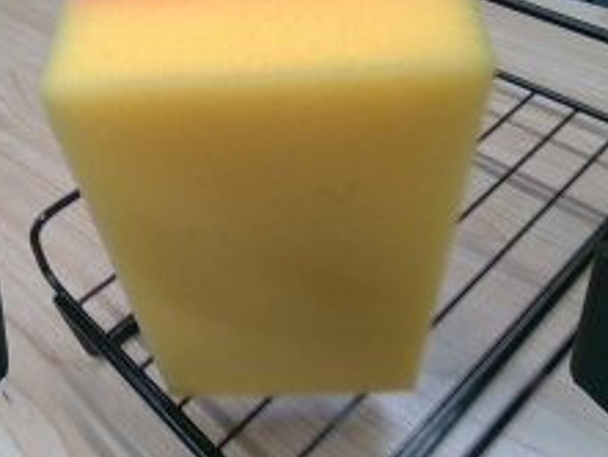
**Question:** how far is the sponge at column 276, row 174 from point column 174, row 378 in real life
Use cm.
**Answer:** 8.2 centimetres

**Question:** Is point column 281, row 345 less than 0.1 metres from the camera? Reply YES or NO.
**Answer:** NO

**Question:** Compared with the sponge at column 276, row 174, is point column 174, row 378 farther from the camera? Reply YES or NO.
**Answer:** YES

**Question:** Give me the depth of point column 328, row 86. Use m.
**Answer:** 0.091 metres

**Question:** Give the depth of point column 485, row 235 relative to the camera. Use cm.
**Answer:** 25.0 centimetres

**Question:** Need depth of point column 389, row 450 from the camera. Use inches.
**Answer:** 7.6 inches

